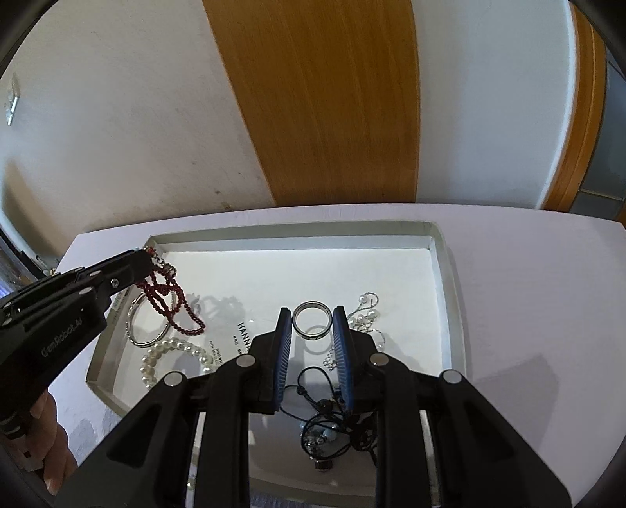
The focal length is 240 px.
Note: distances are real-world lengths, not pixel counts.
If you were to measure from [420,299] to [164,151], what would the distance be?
334mm

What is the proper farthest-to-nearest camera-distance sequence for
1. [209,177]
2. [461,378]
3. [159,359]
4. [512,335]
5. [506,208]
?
[209,177], [506,208], [159,359], [512,335], [461,378]

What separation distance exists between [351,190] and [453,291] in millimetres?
156

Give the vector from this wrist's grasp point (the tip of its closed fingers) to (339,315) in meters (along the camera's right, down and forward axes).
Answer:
(0.011, -0.007, -0.017)

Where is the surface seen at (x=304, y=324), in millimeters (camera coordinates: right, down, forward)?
(-6, 46, 152)

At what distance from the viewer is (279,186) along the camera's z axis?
0.862 feet

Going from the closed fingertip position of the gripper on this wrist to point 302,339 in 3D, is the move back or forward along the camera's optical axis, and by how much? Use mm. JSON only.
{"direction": "forward", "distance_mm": 33}

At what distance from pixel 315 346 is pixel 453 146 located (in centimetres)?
22.7

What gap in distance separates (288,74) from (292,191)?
0.13 metres

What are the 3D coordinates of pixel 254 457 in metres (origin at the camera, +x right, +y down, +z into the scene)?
(-0.038, 0.133, 0.112)

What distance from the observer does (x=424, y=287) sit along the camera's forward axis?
6.59 inches

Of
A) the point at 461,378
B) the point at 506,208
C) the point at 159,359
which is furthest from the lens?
the point at 506,208

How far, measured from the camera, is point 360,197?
25.6 centimetres

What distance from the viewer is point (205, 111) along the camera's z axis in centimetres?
20.8

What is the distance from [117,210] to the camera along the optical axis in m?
0.36

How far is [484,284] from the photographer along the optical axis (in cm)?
15.7

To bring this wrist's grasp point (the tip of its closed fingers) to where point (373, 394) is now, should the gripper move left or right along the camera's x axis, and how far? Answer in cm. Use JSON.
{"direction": "right", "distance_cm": 1.8}

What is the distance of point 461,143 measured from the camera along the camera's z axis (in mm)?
191

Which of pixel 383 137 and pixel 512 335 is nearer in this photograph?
pixel 512 335

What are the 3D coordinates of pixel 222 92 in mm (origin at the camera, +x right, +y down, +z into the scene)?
(-91, -163, 190)

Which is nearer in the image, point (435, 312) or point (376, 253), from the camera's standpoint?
point (435, 312)

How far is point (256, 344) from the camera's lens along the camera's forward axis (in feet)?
0.30

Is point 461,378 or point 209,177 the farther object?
point 209,177

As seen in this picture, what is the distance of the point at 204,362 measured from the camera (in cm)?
16.1

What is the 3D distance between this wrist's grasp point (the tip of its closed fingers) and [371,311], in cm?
5.4

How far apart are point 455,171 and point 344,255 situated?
0.516 ft

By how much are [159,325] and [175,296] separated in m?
0.03
